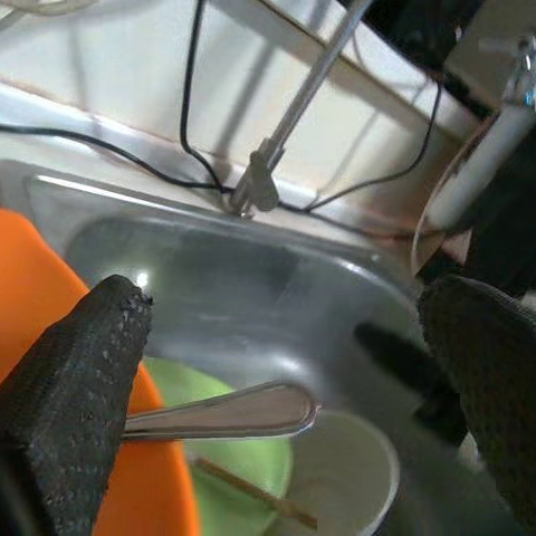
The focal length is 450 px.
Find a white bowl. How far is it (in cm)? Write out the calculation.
Location: (346, 468)
Opposite edges: (294, 469), (398, 480)
Size in pixels = sqrt((398 - 294)**2 + (480 - 469)**2) = 105 px
Real size ~ 10.1 cm
Distance from the camera = focal length * real size / size in pixels = 450 * 10.1 / 105 = 43.3 cm
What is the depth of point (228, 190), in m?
0.54
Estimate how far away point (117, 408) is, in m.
0.08
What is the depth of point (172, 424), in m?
0.14
